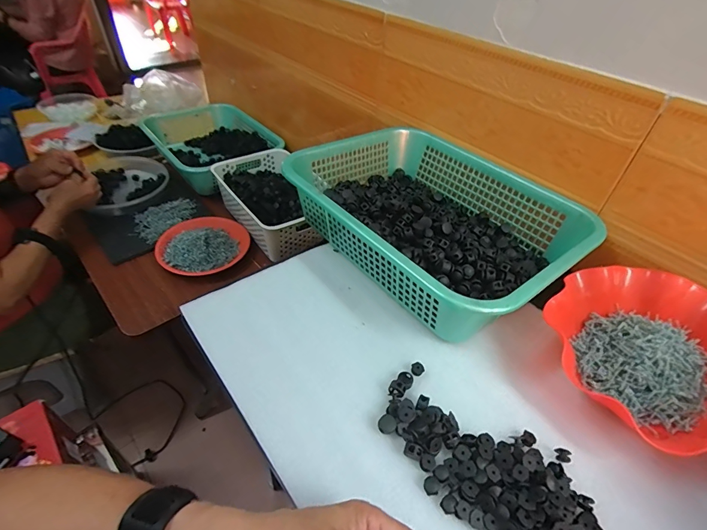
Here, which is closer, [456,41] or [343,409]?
[343,409]

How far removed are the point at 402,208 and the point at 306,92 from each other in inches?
37.24

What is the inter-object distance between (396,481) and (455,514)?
0.176 feet

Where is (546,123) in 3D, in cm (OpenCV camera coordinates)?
(27.2, -19.9, 53.4)

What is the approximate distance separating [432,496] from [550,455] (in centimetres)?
12.1

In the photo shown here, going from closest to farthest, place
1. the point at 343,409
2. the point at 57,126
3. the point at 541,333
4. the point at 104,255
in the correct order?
the point at 343,409, the point at 541,333, the point at 104,255, the point at 57,126

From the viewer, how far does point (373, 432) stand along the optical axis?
0.370 meters

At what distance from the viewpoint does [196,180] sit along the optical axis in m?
0.985

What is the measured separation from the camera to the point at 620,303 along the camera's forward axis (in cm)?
48.1

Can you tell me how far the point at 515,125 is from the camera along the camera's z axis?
56.8cm

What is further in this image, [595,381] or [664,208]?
[664,208]

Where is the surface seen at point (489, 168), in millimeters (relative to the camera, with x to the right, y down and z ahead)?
(219, -155, 612)

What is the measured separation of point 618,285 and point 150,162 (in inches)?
45.68

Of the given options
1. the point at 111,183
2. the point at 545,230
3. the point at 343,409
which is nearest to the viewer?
the point at 343,409

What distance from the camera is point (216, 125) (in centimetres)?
128.4

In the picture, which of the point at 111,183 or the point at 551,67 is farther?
the point at 111,183

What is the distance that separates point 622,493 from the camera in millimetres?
346

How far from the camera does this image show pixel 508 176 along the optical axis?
592 millimetres

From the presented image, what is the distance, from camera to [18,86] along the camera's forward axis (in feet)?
2.662

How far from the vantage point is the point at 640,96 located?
43.6cm

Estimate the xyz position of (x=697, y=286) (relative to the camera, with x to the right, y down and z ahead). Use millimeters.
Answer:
(401, 25, 441)

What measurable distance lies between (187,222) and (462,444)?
79.1 centimetres

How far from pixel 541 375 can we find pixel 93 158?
4.477ft
